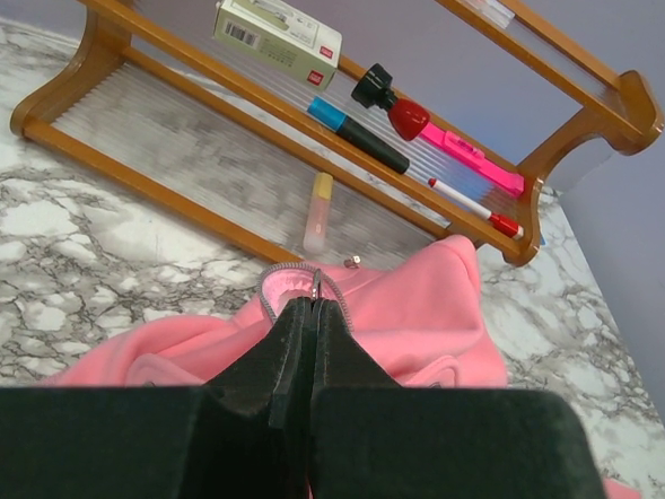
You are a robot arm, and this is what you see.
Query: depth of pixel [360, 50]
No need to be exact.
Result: It's about 0.59 metres away.
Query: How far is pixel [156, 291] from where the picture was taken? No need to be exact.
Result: Maybe 0.41 metres.
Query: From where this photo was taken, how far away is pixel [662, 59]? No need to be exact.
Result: Pixel [662, 59] sits about 0.65 metres away.
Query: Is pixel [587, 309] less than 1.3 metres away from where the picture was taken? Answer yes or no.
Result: Yes.
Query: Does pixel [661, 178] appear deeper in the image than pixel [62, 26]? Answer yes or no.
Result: Yes.
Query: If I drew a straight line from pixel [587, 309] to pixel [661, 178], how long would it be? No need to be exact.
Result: Close to 0.26 metres.
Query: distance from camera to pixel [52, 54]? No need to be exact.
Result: Roughly 0.50 metres.
